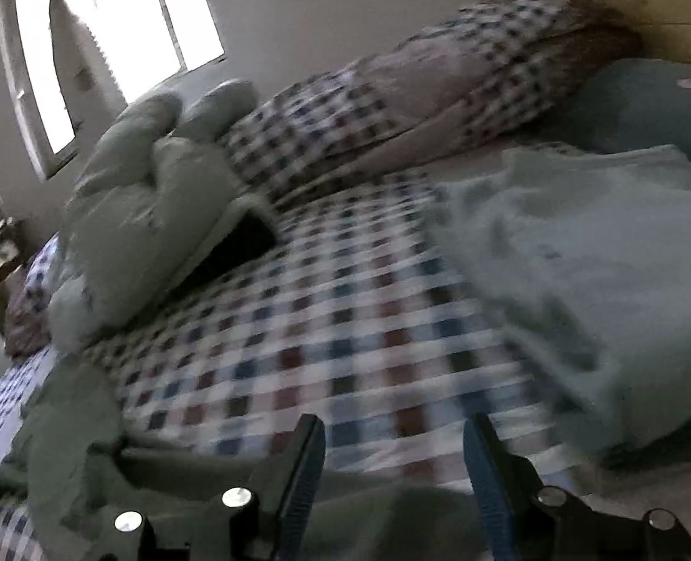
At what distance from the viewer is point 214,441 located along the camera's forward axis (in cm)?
29.9

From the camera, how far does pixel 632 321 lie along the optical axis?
0.14 metres

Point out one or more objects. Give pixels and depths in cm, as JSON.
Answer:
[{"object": "bunched grey-green duvet", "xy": [154, 205], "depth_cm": 52.8}, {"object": "checked pillow", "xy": [434, 74], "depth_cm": 69.8}]

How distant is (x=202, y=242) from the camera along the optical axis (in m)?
0.58

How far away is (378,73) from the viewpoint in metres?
0.74

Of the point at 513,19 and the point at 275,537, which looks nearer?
the point at 275,537

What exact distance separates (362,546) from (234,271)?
0.51 metres

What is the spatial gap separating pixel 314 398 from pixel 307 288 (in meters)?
0.19

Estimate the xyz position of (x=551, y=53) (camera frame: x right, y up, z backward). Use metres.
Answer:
(0.422, 0.518, -0.645)

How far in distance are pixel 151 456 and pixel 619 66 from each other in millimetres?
1044

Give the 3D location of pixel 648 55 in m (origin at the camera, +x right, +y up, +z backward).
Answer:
(0.710, 0.604, -0.605)

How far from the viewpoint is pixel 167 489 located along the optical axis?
23.8 centimetres

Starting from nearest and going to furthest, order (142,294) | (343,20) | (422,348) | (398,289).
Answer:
(422,348), (398,289), (142,294), (343,20)

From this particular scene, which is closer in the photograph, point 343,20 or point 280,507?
point 280,507

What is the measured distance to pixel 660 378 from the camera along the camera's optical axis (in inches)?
4.60

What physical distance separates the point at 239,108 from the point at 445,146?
1.687 ft

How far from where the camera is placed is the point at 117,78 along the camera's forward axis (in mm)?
1067

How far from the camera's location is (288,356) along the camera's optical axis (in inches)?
14.54
